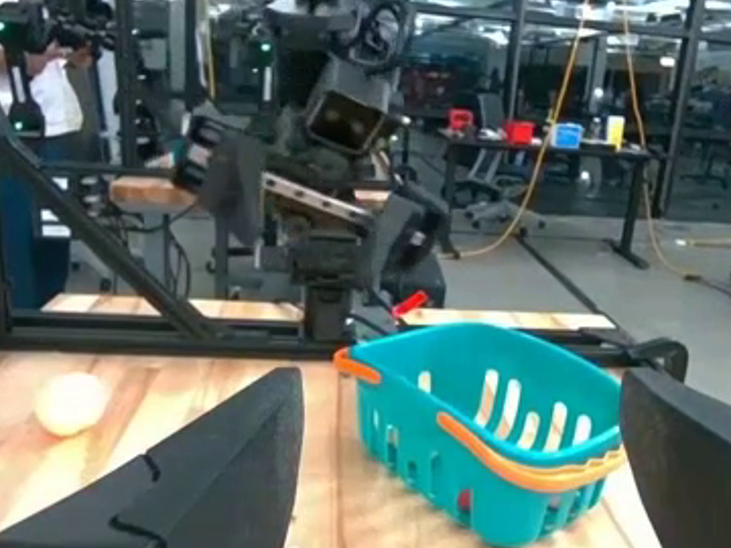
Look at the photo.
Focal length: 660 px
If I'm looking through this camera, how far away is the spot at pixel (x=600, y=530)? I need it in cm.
48.5 cm.
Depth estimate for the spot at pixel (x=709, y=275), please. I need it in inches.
174.1 in.
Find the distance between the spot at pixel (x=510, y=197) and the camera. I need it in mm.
5121 mm.
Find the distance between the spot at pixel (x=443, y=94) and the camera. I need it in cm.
467.6 cm.
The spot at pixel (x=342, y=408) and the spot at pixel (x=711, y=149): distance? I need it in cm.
504.6 cm.
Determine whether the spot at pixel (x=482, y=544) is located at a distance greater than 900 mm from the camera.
No.
